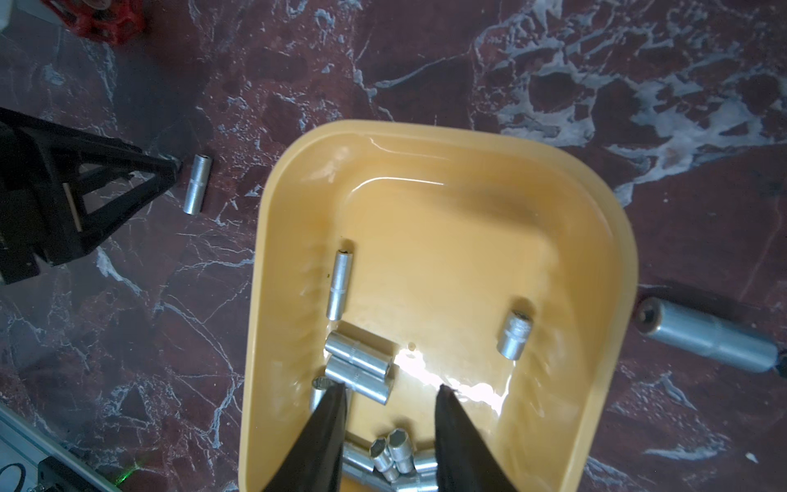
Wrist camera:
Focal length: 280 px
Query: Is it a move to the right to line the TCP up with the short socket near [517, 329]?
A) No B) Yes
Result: B
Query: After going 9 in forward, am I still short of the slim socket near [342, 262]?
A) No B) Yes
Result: A
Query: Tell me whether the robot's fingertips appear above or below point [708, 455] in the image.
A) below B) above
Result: B
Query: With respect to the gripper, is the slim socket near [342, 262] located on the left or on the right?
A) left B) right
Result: A
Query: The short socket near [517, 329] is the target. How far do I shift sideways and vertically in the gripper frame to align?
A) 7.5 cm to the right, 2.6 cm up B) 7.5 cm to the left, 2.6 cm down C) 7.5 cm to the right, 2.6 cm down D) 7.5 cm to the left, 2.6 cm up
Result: C
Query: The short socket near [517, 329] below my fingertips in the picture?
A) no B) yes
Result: A
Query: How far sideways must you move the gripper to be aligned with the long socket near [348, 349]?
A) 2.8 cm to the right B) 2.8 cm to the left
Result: B
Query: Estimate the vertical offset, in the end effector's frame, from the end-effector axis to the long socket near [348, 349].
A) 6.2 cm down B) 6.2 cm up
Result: A
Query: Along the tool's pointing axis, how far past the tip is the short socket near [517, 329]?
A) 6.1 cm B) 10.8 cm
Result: A
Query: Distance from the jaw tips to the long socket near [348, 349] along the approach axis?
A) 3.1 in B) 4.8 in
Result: A
